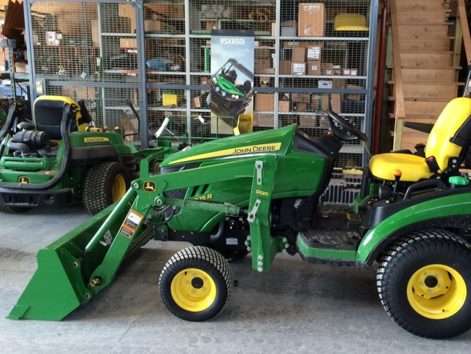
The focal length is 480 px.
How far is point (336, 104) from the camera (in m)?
6.883
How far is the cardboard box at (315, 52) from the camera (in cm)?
680.9
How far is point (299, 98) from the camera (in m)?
6.961
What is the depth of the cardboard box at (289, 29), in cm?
681.6
